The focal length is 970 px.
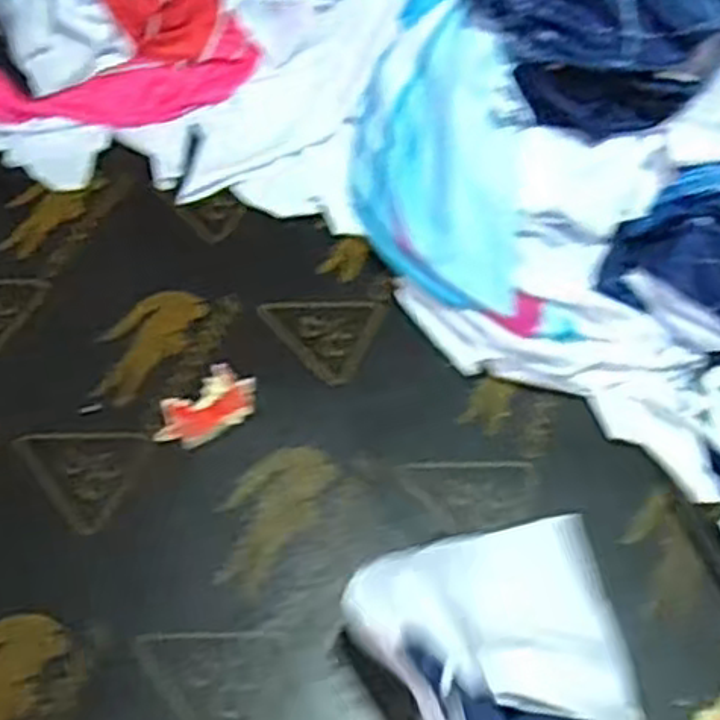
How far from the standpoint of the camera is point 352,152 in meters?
0.796

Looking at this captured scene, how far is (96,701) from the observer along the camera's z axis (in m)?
0.564

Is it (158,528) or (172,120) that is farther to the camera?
(172,120)

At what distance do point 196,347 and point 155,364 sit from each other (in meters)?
0.032

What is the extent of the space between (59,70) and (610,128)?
46.9 cm

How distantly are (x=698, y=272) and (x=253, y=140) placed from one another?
37.6cm

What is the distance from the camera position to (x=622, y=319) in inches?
27.37

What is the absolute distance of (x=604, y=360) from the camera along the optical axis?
2.282 ft

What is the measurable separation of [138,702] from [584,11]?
543 millimetres

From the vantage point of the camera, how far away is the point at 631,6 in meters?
0.674

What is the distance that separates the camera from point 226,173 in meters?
0.805

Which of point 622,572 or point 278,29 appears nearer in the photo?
point 622,572

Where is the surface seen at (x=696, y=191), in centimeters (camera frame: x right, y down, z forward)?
(23.4, -11.8, 68.2)

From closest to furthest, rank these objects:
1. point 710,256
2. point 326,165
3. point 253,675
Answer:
point 253,675
point 710,256
point 326,165

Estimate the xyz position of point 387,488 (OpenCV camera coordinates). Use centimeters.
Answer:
(1.7, 8.3, 64.0)

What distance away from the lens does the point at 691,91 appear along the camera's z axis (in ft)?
2.339

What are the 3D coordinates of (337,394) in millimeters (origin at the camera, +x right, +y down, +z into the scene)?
(-17, 24, 696)

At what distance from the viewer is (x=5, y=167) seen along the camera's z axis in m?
0.801

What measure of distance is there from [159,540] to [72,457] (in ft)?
0.292

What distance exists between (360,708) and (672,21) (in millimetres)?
493

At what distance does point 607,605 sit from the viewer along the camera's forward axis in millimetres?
605

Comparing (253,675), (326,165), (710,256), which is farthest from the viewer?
(326,165)

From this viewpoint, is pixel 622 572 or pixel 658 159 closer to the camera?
pixel 622 572
